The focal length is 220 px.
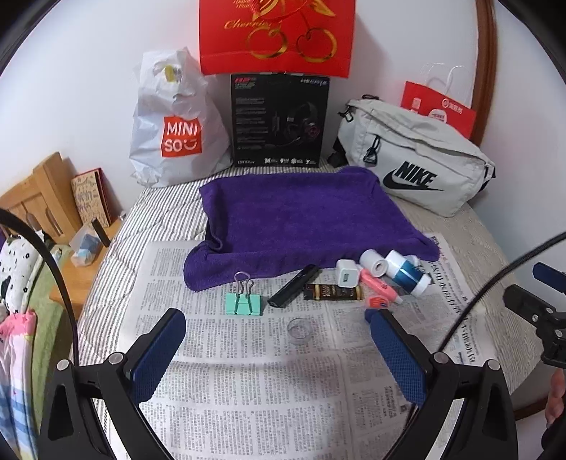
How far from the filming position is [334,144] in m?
0.585

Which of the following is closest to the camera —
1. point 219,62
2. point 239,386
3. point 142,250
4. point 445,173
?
point 239,386

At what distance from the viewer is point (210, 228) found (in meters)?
0.314

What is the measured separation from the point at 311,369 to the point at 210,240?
0.699 feet

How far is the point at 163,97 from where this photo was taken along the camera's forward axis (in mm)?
292

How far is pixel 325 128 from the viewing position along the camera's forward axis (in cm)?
55.4

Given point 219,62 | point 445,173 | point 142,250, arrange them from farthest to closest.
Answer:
point 445,173, point 219,62, point 142,250

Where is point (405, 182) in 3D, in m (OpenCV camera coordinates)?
(0.269, -0.107, 0.426)

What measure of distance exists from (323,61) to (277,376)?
0.530m

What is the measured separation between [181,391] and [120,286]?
7.49 inches

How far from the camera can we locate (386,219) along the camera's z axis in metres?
0.389

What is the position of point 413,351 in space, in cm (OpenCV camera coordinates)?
(5.0, 4.5, 6.5)

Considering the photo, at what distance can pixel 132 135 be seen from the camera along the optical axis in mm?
369

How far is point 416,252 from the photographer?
315mm

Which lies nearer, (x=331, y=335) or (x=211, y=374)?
(x=211, y=374)

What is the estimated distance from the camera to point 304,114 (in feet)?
1.458

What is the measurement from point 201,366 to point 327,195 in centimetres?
37.2

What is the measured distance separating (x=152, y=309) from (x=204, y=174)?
325mm

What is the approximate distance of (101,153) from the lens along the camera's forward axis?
0.512 meters

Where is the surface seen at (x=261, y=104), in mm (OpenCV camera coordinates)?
(-44, -272, 421)

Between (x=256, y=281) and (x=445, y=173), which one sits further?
(x=445, y=173)

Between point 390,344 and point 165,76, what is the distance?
0.438 metres

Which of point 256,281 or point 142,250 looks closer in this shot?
point 256,281
